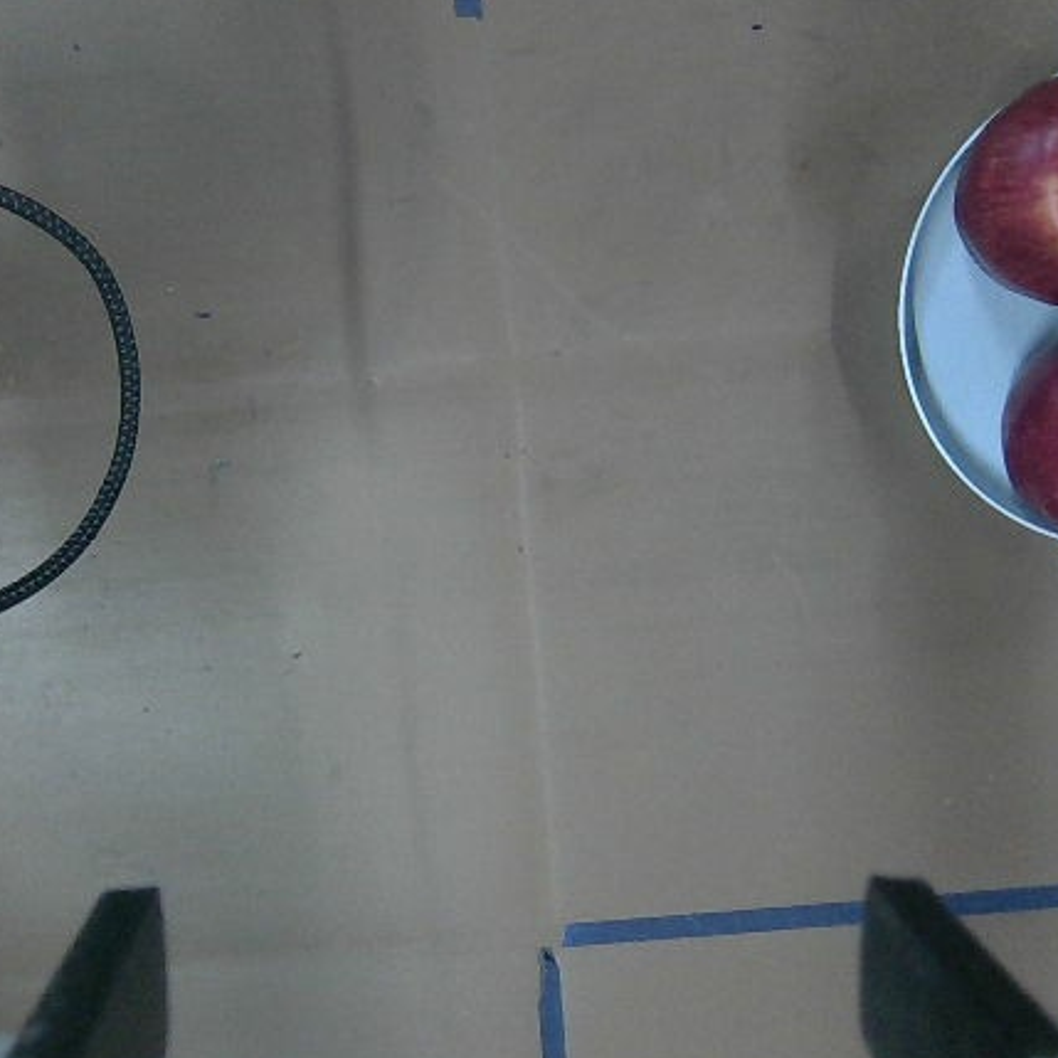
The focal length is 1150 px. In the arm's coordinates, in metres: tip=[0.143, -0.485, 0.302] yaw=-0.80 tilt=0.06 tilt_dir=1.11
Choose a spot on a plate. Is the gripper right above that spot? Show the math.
Plate: pixel (967, 331)
Going straight down, the gripper lands at: (474, 610)
Error right in the image ≈ 0.191 m
Error up in the image ≈ 0.106 m
Image right, in the arm's axes = (cos(yaw), sin(yaw)) = (cos(-0.80), sin(-0.80)) = (0.697, -0.717)
Image up, in the arm's axes = (-sin(yaw), cos(yaw)) = (0.717, 0.697)
Move = error right × image right + error up × image up = 0.191 × (0.697, -0.717) + 0.106 × (0.717, 0.697) = (0.209, -0.063) m
New position = tip + move = (0.143, -0.485) + (0.209, -0.063) = (0.352, -0.548) m
Length of the move = √(0.209² + (-0.063)²) = 0.218 m
Lined up (within 0.02 m)? 0.218 ≥ 0.02, so no
